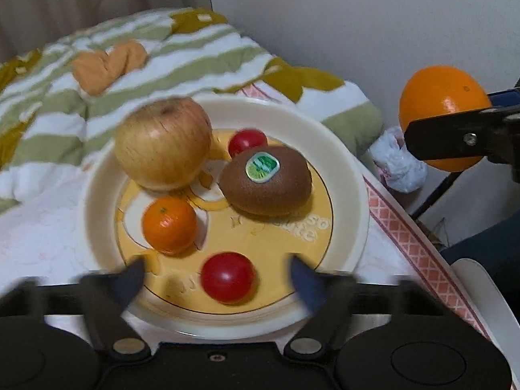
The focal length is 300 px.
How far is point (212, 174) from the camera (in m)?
0.242
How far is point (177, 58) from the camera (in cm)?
71.4
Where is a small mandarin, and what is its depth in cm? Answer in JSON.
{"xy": [168, 224], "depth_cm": 18.4}
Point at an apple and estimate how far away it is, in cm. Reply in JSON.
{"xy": [162, 145], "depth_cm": 18.9}
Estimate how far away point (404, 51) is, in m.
0.516
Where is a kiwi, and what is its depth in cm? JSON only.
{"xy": [266, 182], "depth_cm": 18.7}
